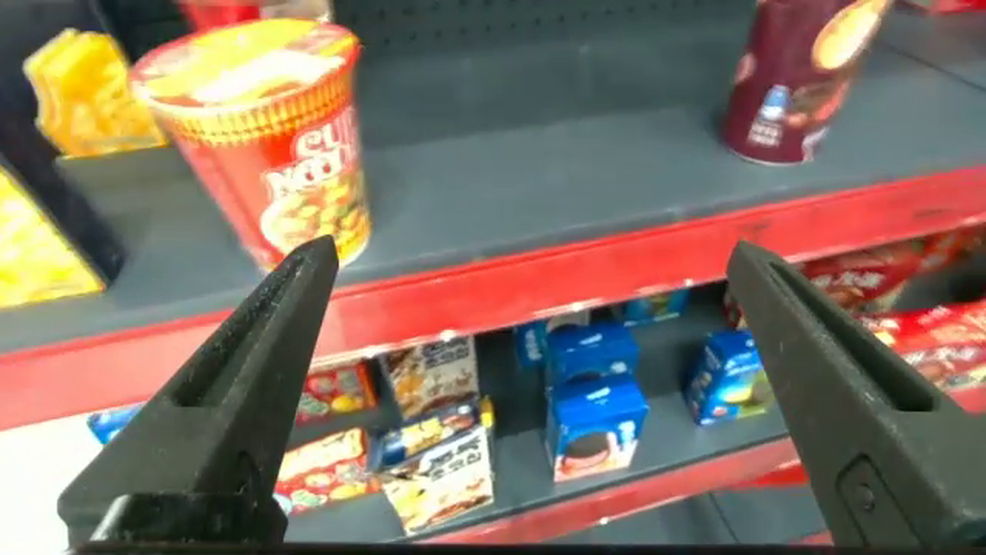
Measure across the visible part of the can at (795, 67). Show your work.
Real size ≈ 6.8 cm
Opposite edges: (747, 44), (847, 93)
Size in the image = √((847 − 747)² + (93 − 44)²) = 111 px
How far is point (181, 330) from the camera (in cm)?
27.0
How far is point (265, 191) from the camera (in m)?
0.235
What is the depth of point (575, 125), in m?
0.375
